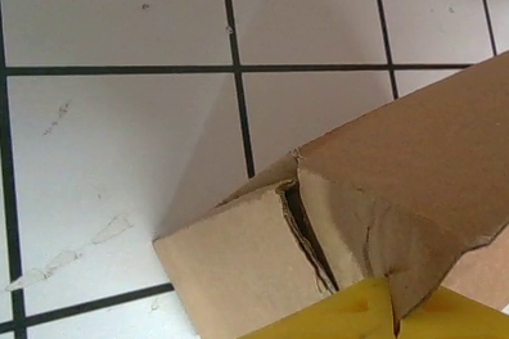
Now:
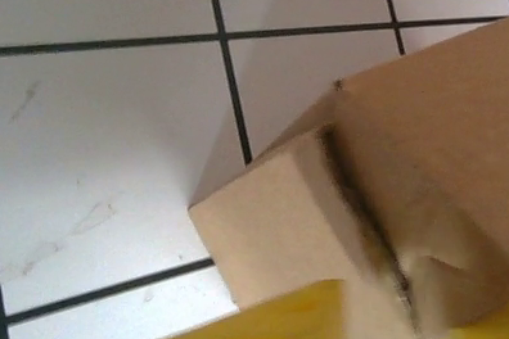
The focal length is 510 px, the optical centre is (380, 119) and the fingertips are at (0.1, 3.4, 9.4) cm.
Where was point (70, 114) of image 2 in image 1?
[96, 133]
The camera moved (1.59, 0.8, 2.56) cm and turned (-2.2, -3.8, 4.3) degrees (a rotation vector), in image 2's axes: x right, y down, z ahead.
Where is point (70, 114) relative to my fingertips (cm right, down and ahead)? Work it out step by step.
In image 1: (96, 133)
Lens distortion: small
Corrected for the turn = (96, 133) rotated by (2.2, 3.8, -4.3) degrees = (140, 133)
Parallax in x = 140 − 70 = 70 px
Pixels from centre = 140 − 380 = -240 px
Depth = (focal length × move right − pixels from centre × move ahead) / parallax = (510 × 1.59 − (-240) × 2.56) / 70 = (810.9 − (-614.4)) / 70 = 1425.3 / 70 = 20.4 cm
Right of the camera ≈ -12.6 cm
Down from the camera ≈ -0.2 cm
Offset = (right, down, depth) − fingertips = (-12.6, -0.2, 20.4) − (0.1, 3.4, 9.4) = (-12.7, -3.6, 11.0) cm
Would closing now pinch that exact spot? no
